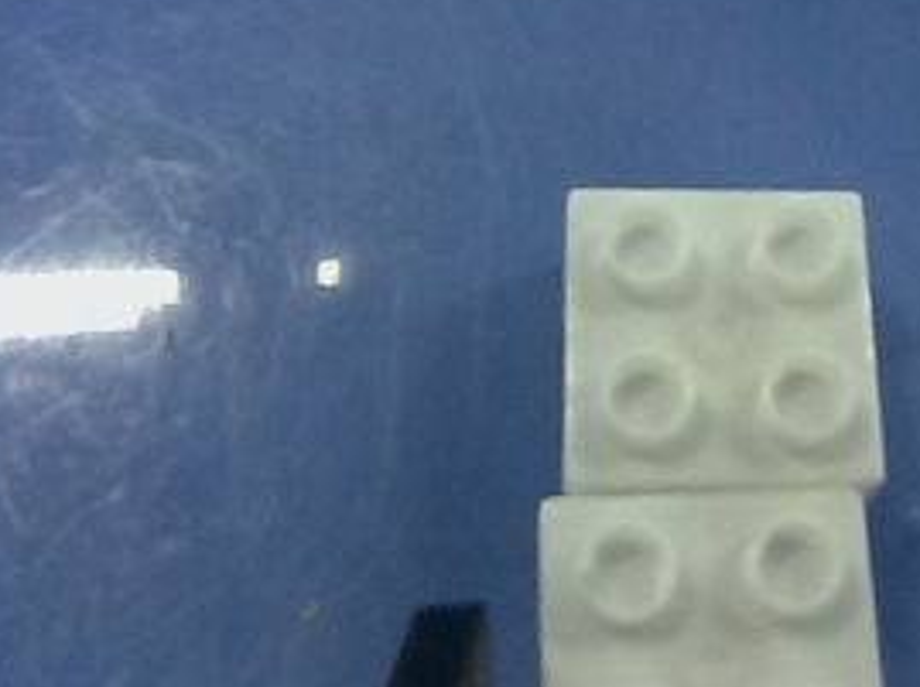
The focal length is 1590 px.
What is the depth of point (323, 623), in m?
0.17
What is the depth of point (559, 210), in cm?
19.0
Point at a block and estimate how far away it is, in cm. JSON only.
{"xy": [713, 675], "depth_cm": 14.9}
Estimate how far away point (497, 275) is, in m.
0.18
